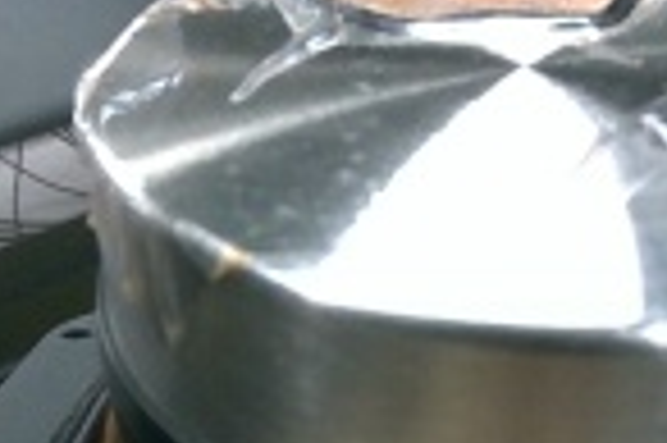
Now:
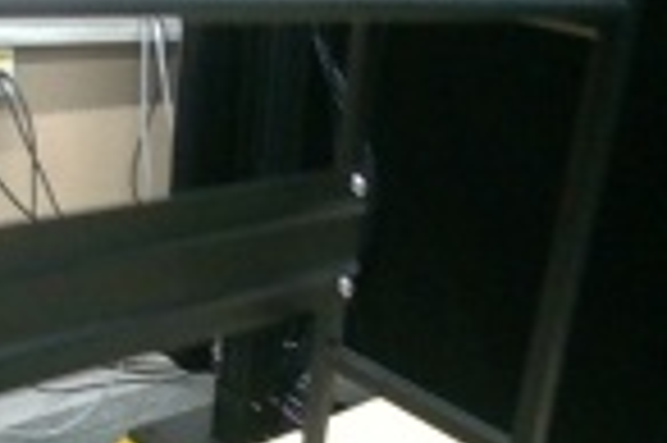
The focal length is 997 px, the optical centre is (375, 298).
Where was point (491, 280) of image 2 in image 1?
hidden
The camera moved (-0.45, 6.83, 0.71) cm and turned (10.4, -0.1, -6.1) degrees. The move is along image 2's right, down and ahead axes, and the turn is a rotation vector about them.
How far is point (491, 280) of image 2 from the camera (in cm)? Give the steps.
Match in image 1: hidden, so can't triangulate
Depth by eye ≈ 137.1 cm
